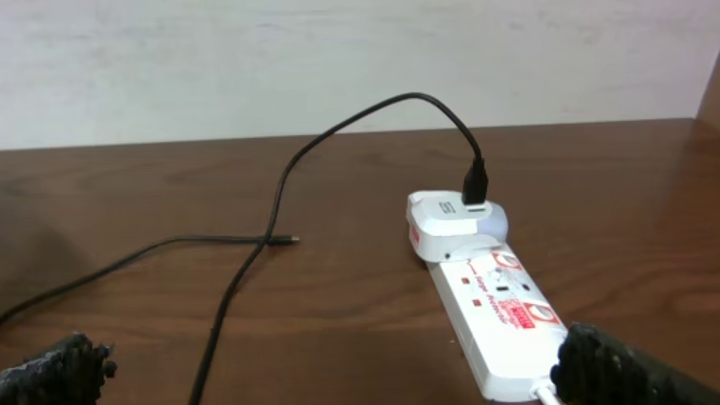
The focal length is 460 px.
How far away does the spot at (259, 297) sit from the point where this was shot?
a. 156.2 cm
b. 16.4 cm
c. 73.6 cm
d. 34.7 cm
d.
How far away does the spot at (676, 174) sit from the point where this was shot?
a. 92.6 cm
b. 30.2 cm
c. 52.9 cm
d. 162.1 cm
c.
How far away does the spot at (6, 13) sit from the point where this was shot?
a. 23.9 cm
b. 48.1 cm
b.
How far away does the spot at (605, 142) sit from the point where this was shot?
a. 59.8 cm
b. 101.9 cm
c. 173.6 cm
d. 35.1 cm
a.
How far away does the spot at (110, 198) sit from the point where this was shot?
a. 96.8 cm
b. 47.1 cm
b.
